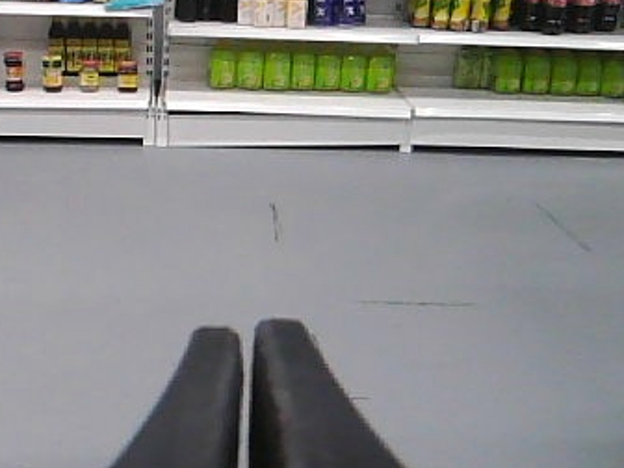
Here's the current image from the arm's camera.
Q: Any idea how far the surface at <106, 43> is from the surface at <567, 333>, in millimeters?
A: 1905 millimeters.
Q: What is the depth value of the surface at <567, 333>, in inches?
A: 84.3 inches.
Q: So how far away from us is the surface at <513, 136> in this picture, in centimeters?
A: 331.4 centimeters.
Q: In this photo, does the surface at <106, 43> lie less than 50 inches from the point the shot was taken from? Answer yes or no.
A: No.
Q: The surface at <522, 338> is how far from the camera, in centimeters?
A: 209.5 centimeters.
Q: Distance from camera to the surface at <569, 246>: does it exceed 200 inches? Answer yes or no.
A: No.
